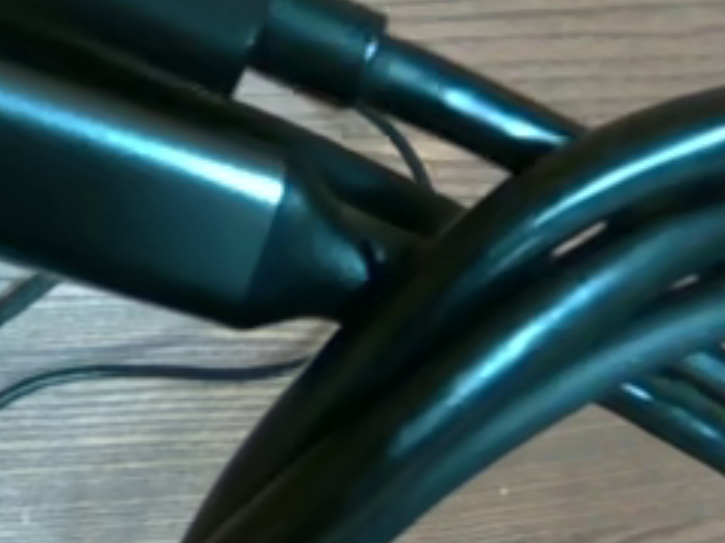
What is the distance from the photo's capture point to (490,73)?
0.411 m

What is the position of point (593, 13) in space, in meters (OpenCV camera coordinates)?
(0.091, -0.106, 0.434)

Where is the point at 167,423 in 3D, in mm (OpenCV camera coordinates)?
(-71, 56, 351)

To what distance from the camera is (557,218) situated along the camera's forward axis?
0.071 meters

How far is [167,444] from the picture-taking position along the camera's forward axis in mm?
351

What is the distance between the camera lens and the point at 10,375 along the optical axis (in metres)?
0.325

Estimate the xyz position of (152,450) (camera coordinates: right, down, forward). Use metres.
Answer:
(-0.076, 0.065, 0.349)

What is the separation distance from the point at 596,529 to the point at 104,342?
226 millimetres

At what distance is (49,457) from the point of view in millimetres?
332

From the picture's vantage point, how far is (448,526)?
0.405 m

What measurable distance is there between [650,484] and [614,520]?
23 millimetres

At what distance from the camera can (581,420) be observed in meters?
0.433

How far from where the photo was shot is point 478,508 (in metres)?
0.411

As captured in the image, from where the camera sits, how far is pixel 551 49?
1.393ft
